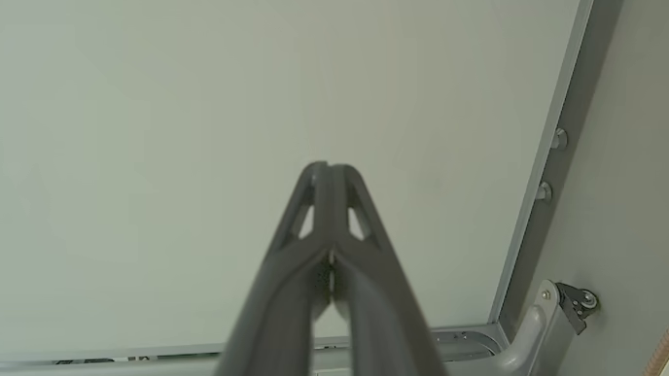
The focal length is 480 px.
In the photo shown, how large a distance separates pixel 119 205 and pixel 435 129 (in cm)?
49.2

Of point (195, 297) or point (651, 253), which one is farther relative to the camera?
point (195, 297)

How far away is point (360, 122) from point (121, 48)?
1.117 feet

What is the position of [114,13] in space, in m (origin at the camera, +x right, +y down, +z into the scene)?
(-0.273, -0.216, 0.559)

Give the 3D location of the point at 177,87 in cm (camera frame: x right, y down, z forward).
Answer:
(-21.2, -13.4, 62.4)

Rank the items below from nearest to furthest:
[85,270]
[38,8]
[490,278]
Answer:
[38,8]
[85,270]
[490,278]

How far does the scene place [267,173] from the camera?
721mm

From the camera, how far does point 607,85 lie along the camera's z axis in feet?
2.299

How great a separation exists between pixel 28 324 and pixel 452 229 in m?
0.761

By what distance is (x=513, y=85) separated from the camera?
68.6 centimetres

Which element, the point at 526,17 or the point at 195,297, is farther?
the point at 195,297

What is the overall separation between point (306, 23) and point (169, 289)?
1.683ft

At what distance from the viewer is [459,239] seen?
84.3 cm

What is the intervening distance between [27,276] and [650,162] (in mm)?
947

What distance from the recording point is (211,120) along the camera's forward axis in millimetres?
660

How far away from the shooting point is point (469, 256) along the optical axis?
0.868 metres

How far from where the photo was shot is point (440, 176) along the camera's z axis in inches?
30.05

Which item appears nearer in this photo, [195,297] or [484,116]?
[484,116]

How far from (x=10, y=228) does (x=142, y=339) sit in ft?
1.027

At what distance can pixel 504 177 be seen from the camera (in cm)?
78.0

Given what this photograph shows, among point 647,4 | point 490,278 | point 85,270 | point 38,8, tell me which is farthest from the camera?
point 490,278

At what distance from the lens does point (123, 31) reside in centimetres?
57.3

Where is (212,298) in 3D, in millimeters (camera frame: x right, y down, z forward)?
(-215, 195, 854)
